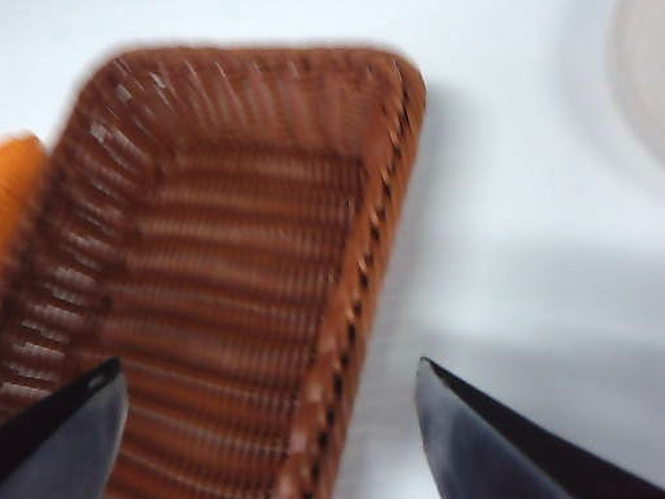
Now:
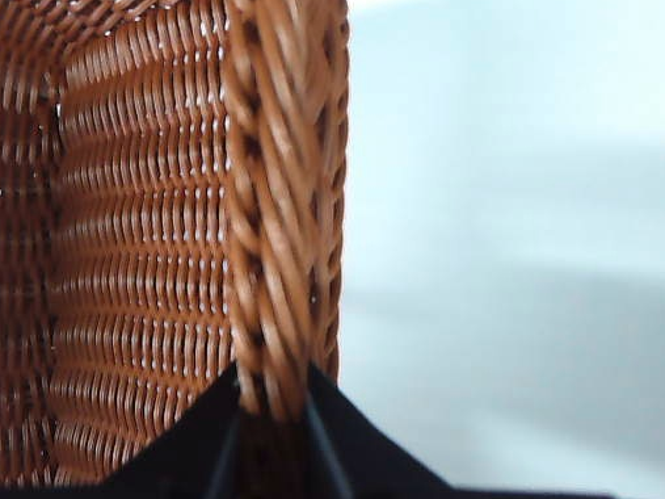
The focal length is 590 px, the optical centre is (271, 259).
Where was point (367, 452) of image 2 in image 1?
on the gripper
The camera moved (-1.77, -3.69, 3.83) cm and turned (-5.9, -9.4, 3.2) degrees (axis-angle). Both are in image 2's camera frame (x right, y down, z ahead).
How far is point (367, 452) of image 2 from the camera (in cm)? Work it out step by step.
Match in image 1: it moves with the camera, so can't triangulate
Depth ≈ 9.0 cm
